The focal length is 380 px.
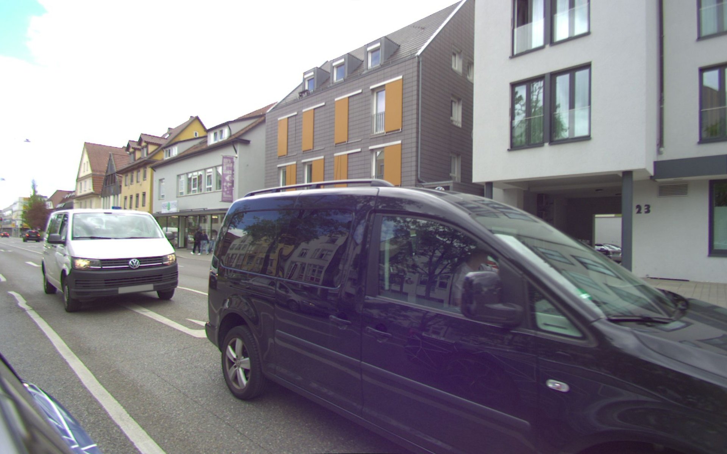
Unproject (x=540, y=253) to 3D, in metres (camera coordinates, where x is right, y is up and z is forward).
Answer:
(0.85, -0.13, 1.76)

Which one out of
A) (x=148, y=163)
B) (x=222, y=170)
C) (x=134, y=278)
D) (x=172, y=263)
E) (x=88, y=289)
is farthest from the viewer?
(x=148, y=163)

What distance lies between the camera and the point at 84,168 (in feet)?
199

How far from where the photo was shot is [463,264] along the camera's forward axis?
278 centimetres

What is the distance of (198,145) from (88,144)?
39904 millimetres

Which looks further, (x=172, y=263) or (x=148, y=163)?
(x=148, y=163)

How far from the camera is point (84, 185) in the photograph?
59.9 metres

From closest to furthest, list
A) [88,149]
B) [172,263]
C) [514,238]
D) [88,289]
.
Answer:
[514,238]
[88,289]
[172,263]
[88,149]

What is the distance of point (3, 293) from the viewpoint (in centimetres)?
903

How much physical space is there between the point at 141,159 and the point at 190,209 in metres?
15.5

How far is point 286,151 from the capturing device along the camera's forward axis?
22.4 meters

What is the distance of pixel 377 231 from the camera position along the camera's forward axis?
240cm

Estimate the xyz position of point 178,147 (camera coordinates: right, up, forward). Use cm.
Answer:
(-1663, 708, 3506)

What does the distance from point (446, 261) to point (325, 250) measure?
7.41ft

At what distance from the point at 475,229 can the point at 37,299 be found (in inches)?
391

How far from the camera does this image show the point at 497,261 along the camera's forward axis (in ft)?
8.42

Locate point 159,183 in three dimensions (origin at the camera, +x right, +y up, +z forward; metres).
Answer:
(-19.72, 4.10, 37.49)

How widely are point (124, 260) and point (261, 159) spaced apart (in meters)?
22.1

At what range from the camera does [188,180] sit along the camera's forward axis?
33333 millimetres

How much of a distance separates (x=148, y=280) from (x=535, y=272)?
22.4ft

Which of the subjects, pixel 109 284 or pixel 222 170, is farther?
pixel 222 170

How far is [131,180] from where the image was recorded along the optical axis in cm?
4423

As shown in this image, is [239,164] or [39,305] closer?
[39,305]
